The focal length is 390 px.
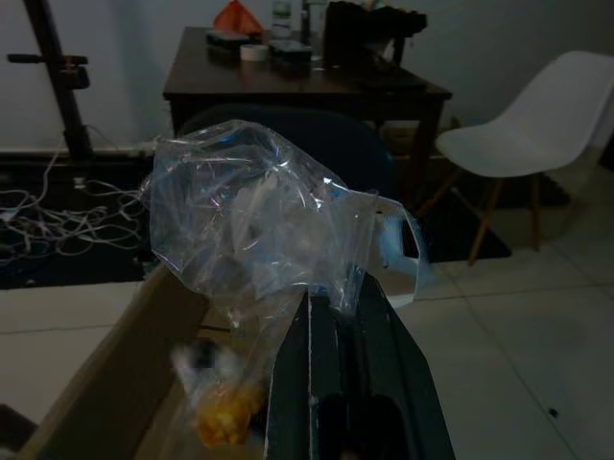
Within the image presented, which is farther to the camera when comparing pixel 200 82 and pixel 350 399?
pixel 200 82

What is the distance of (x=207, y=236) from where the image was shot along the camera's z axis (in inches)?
4.96

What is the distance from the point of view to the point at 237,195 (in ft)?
0.41

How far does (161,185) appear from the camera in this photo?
134 mm

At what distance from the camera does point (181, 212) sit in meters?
0.13

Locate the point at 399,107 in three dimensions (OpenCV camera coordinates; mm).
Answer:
(222, -286, 946)

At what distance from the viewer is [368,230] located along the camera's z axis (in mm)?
100

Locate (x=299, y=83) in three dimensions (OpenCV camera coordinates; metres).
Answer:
(-0.019, -0.341, 0.939)

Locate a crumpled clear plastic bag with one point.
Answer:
(260, 216)

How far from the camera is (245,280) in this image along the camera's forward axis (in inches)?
4.62

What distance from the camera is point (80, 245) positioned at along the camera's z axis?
1.41m

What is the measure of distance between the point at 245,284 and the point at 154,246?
0.04 metres

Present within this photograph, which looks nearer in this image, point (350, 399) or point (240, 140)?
point (350, 399)

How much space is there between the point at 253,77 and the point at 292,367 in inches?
38.74

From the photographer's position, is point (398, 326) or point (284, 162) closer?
point (398, 326)

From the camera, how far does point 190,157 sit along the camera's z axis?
0.13 metres

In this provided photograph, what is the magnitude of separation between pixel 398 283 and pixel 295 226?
3.5 centimetres

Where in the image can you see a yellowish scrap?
(225, 421)
